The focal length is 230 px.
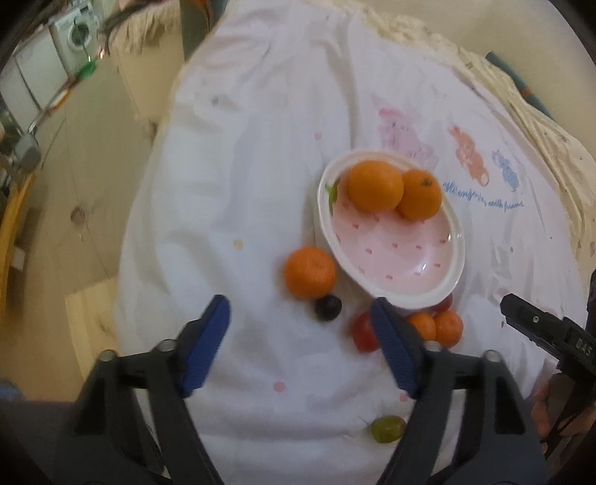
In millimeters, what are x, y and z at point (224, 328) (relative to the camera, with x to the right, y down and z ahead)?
(-38, 45, 106)

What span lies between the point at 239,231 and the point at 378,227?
0.503 feet

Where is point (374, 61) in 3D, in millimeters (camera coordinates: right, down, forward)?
(170, -400, 382)

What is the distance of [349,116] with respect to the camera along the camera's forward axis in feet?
0.962

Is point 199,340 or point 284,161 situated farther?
point 284,161

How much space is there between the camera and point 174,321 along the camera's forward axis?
0.507ft

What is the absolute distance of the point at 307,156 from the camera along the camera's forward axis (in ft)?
0.820

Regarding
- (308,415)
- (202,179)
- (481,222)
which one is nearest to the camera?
(308,415)

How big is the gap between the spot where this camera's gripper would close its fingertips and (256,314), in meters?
0.064

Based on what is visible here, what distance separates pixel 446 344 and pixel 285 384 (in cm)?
16.9

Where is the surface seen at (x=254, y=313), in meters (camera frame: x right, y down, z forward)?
(-0.037, 0.060, 0.177)

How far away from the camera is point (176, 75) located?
0.516 meters

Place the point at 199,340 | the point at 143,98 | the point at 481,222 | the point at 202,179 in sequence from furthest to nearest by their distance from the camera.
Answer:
the point at 143,98
the point at 481,222
the point at 202,179
the point at 199,340

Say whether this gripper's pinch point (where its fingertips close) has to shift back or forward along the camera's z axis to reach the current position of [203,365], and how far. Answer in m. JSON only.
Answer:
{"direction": "back", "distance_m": 0.054}

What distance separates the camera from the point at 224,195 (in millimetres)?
196

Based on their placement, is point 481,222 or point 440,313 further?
point 481,222

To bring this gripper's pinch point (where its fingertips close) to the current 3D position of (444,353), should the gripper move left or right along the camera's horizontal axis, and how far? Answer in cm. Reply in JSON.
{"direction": "right", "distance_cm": 5.3}

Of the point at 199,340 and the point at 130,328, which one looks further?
the point at 130,328

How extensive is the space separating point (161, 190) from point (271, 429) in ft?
0.785

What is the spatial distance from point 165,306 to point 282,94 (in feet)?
0.942

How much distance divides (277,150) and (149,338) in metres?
0.226

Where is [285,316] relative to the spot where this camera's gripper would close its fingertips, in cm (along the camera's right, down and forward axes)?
(-1.1, 3.0, 5.5)

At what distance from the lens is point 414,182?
23.1 centimetres

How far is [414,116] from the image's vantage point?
13.38 inches

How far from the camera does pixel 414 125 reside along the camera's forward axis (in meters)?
0.329

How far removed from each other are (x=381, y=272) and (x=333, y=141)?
17.0cm

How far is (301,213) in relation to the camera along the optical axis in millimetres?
224
